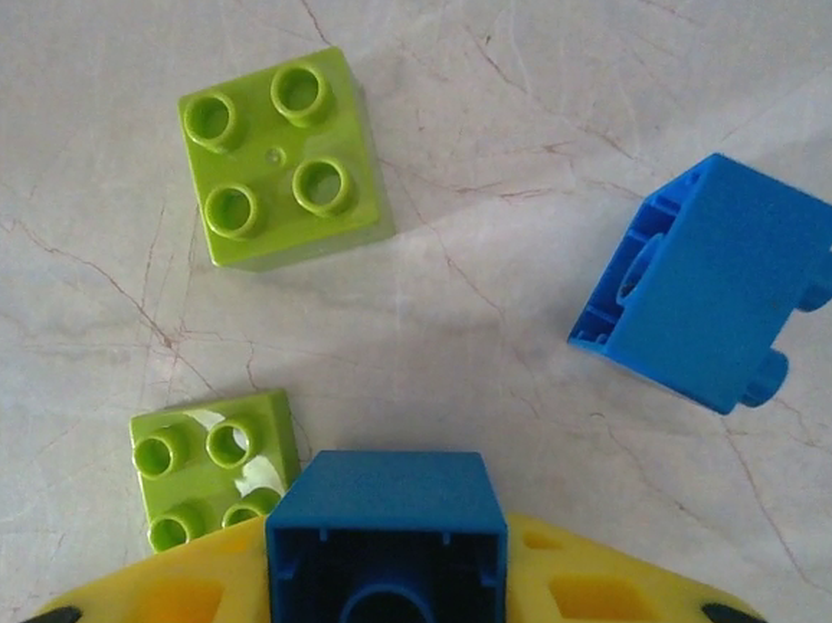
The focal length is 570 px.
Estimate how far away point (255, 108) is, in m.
0.097
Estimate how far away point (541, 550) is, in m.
0.076
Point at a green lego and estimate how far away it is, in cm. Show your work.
Position in the image: (216, 464)
Edge pixels: (142, 484), (297, 456)
Span in pixels = sqrt((297 - 142)^2 + (484 - 456)^2) = 158 px
True span ≈ 3.2 cm
Distance from the camera = focal length * true span / span in pixels = 570 * 3.2 / 158 = 11.5 cm
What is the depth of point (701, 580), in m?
0.107
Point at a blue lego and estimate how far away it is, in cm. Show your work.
Position in the image: (724, 251)
Edge pixels: (668, 386), (771, 179)
Span in pixels = sqrt((771 - 668)^2 + (386 - 179)^2) = 231 px
True span ≈ 3.1 cm
Distance from the camera = focal length * true span / span in pixels = 570 * 3.1 / 231 = 7.6 cm
